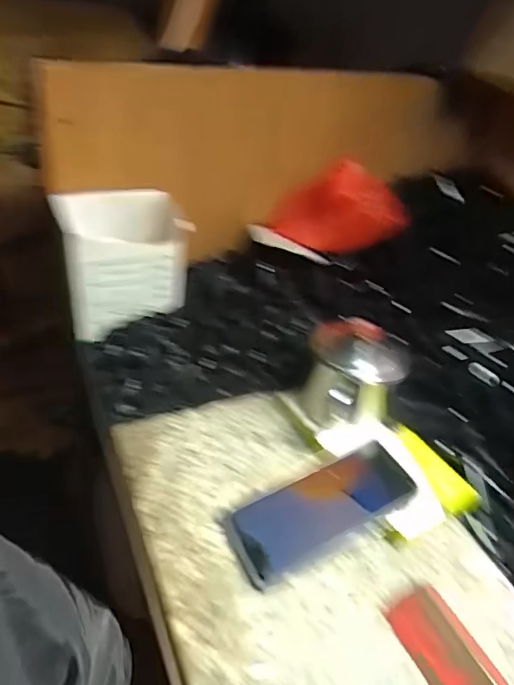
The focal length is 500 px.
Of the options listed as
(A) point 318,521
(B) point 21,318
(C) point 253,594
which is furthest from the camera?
(B) point 21,318

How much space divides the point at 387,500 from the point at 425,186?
0.483 metres

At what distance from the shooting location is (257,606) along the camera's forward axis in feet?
1.167

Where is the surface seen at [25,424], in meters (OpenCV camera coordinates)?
(-0.544, 0.193, 1.164)

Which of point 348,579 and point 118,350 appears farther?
point 118,350

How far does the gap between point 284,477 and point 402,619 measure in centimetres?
13.9

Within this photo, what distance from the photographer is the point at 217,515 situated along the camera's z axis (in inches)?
16.15

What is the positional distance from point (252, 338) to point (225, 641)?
314 millimetres

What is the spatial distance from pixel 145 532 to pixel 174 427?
0.374ft

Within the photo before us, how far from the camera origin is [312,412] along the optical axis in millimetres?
487

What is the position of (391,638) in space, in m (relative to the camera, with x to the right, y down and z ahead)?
(0.095, 0.210, 0.352)

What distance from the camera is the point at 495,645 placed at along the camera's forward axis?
363 millimetres

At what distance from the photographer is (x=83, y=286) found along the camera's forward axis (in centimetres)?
53.6

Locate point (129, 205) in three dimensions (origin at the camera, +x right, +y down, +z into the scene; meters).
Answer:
(-0.143, -0.154, 0.556)

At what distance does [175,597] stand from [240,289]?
14.45 inches

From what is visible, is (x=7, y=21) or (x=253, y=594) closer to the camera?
(x=253, y=594)

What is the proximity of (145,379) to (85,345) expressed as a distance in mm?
104

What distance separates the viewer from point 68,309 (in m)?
1.009

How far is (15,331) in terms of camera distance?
1032 mm

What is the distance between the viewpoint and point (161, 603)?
35.3 cm

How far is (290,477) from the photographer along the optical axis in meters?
0.435

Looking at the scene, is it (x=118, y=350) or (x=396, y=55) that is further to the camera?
(x=396, y=55)

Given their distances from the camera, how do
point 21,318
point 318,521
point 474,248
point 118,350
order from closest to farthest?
1. point 318,521
2. point 118,350
3. point 474,248
4. point 21,318
